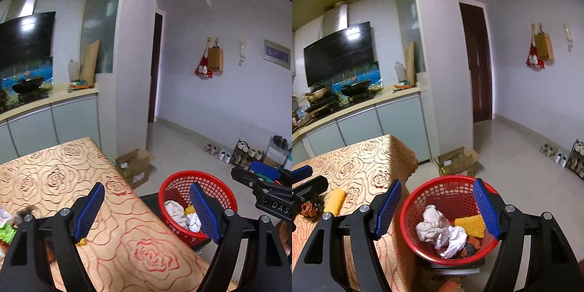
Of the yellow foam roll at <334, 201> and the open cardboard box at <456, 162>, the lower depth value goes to the yellow foam roll.
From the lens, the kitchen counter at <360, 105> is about 95 centimeters away.
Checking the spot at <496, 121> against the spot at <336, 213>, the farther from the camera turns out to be the spot at <496, 121>.
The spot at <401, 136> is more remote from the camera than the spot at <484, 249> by 104 centimeters.
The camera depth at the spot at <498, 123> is 209 centimeters.
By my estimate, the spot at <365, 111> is 98 centimeters from the camera.
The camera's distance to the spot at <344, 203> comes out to 26 centimeters.
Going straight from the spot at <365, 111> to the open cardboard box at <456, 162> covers 83 centimeters.
